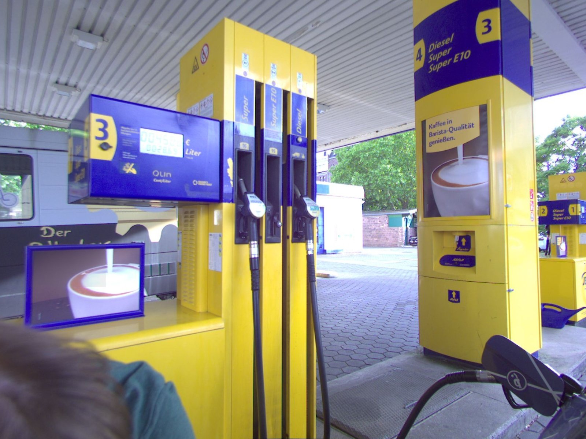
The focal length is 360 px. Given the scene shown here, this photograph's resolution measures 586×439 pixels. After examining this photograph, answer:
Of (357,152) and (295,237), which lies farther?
(357,152)

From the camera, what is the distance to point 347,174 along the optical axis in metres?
43.6

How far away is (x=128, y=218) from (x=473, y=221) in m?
4.21

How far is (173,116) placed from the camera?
1.30 meters

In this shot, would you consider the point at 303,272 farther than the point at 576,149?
No

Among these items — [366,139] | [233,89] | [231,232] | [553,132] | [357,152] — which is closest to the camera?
[233,89]

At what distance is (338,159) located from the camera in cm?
4422

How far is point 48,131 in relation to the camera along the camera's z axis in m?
4.59

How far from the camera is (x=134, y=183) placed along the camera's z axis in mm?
1201

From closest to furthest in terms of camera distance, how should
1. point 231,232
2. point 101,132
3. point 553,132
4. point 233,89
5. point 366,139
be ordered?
point 101,132, point 233,89, point 366,139, point 231,232, point 553,132

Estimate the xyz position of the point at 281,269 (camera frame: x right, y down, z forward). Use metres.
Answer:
(-0.34, 1.38, 10.41)

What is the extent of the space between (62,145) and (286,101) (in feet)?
13.9

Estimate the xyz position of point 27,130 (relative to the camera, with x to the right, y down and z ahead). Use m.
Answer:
(-3.28, -1.06, 4.47)

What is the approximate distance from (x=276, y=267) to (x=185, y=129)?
29.8 feet

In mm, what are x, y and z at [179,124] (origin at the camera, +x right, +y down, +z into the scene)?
(-474, -384, 1513)

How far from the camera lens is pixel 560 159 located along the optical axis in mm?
22784

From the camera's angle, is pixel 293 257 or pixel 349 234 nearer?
pixel 293 257

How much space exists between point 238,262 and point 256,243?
9.32ft

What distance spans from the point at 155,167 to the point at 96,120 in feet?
0.87

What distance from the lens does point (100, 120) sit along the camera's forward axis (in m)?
1.32

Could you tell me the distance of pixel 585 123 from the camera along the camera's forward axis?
22.2 metres

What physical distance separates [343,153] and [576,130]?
21122 mm

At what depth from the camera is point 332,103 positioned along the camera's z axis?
5.91 ft
